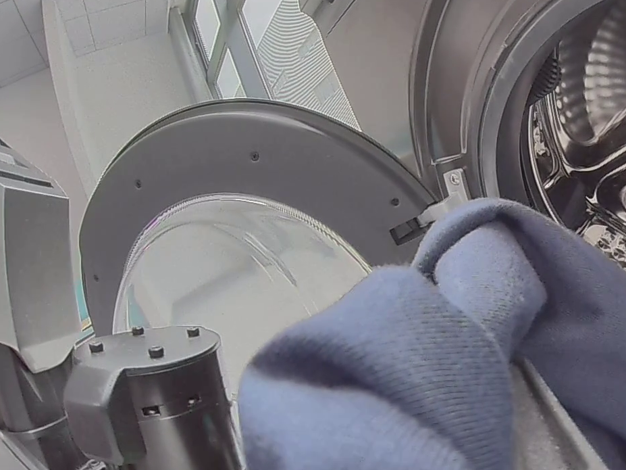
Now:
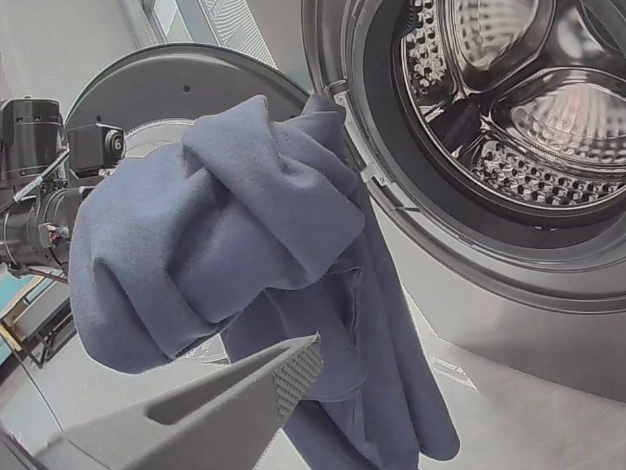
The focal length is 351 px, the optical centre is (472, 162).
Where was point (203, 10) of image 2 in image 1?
[266, 87]
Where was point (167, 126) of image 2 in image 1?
[226, 202]
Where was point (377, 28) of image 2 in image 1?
[521, 84]
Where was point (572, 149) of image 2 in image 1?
out of view
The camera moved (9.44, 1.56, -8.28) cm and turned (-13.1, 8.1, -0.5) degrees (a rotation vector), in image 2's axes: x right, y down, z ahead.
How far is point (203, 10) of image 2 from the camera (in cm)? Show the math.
Same point in image 1: (266, 87)
Lens distortion: too large to triangulate
Depth ≈ 208.6 cm
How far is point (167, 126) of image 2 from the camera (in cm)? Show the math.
Same point in image 1: (226, 202)
Lens distortion: too large to triangulate
Depth ≈ 32.3 cm
